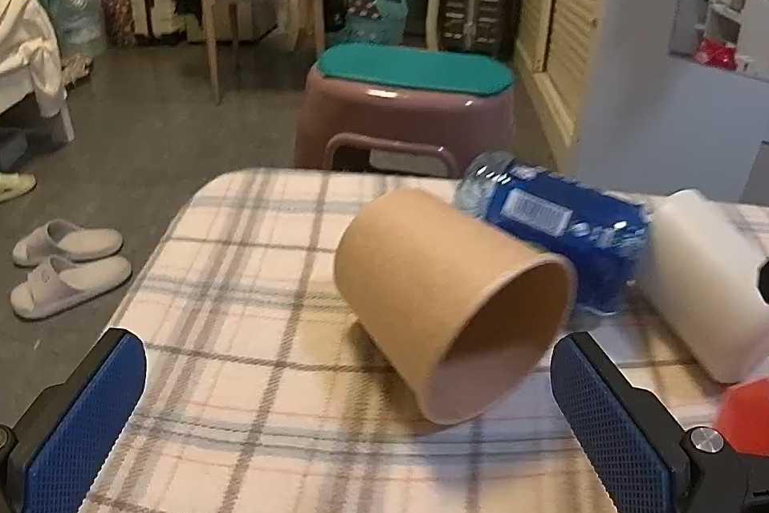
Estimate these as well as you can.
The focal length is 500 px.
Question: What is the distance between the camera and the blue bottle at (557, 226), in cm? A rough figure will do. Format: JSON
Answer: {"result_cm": 24}

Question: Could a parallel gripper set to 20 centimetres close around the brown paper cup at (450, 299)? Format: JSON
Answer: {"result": true}

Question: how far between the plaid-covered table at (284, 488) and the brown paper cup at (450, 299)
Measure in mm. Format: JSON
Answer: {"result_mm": 107}

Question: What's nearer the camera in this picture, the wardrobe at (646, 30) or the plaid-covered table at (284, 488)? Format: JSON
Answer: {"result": "plaid-covered table"}

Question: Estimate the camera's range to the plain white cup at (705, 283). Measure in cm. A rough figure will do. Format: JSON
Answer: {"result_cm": 21}

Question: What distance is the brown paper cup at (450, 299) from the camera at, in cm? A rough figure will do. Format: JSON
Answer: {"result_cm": 18}

